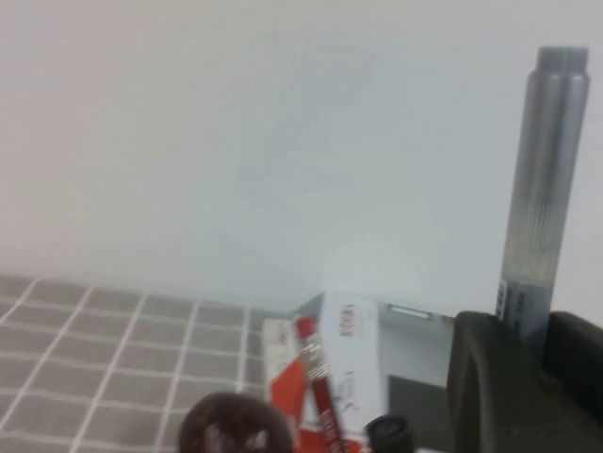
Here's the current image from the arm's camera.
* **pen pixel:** [545, 189]
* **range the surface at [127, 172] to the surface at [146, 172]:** 17 mm.
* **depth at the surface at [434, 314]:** 564 mm.
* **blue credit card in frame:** No.
